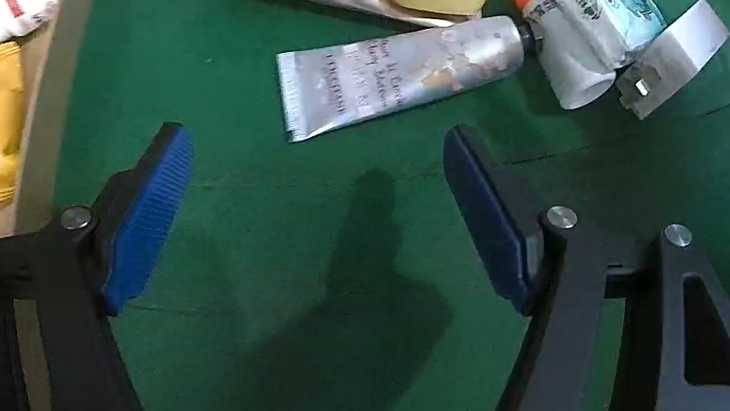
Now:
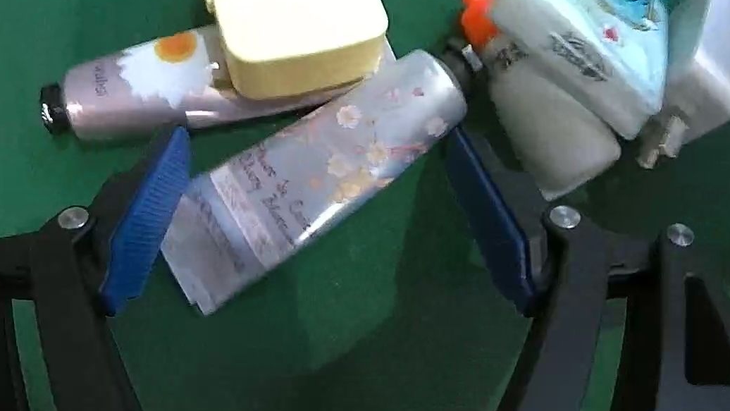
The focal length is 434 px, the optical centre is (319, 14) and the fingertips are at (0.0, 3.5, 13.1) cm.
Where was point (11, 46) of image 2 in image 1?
out of view
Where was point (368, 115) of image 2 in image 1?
[462, 37]
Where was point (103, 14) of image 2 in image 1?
out of view
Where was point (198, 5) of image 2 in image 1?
out of view
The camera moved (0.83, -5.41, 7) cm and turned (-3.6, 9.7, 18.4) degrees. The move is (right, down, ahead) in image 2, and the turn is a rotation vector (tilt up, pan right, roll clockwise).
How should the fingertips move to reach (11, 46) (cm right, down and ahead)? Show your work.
Match in image 1: out of view, so can't triangulate
Depth by eye ~ 14.8 cm
Right of the camera ~ -12.9 cm
Down from the camera ~ 1.4 cm
From the fingertips = (right, down, depth) - fingertips = (-12.9, 1.4, 14.8) - (0.0, 3.5, 13.1) = (-12.9, -2.1, 1.7) cm
Would the fingertips close on that exact spot? no
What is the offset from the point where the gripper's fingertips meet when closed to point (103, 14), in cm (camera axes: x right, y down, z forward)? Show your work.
Match in image 1: out of view, so can't triangulate
Depth by eye ~ 15.3 cm
Right of the camera ~ -8.4 cm
Down from the camera ~ 0.0 cm
From the fingertips = (right, down, depth) - fingertips = (-8.4, 0.0, 15.3) - (0.0, 3.5, 13.1) = (-8.4, -3.5, 2.2) cm
Would the fingertips close on that exact spot? no
